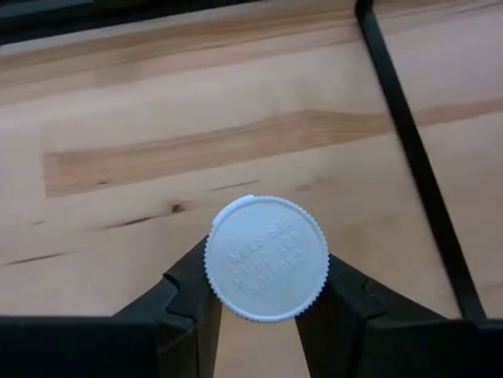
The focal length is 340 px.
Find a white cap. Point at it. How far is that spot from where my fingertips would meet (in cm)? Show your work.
Where the fingertips would meet: at (261, 251), depth ≈ 11.0 cm
White cap: at (265, 253), depth ≈ 7.1 cm
Ahead = object depth − fingertip depth = 7.1 − 11.0 = -3.9 cm
Right of the fingertips ≈ -0.3 cm
Down from the fingertips ≈ -0.6 cm
Total distance = √(ahead² + right² + down²) = √((-3.9)² + (-0.3)² + (-0.6)²) = 4.0 cm
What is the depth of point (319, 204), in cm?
18.3
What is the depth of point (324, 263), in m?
0.071
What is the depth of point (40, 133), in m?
0.185
